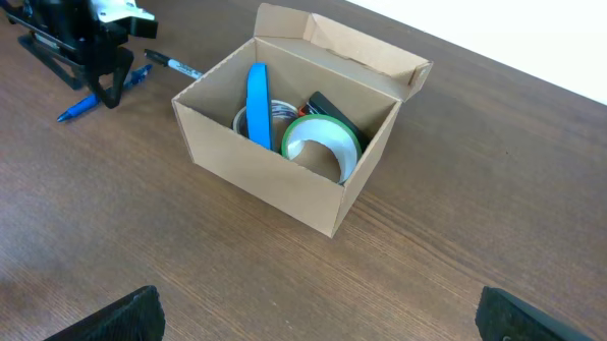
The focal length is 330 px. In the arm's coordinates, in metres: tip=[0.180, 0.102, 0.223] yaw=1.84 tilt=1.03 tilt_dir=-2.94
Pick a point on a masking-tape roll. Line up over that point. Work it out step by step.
Masking-tape roll: at (320, 128)
Spot straight below the gripper: below the image
Gap right in the image ≈ 0.013 m
Gap up in the image ≈ 0.236 m
Image right, in the arm's axes = (cos(yaw), sin(yaw)) = (cos(1.84), sin(1.84)) = (-0.266, 0.964)
Image up, in the arm's axes = (-sin(yaw), cos(yaw)) = (-0.964, -0.266)
Move = gap right · image right + gap up · image up = 0.013 · (-0.266, 0.964) + 0.236 · (-0.964, -0.266) = (-0.231, -0.050) m
New position = tip + move = (0.180, 0.102) + (-0.231, -0.050) = (-0.051, 0.052) m
Distance to move = √((-0.231)² + (-0.050)²) = 0.236 m
Lined up before moving (within 0.02 m)? 0.236 ≥ 0.02, so no
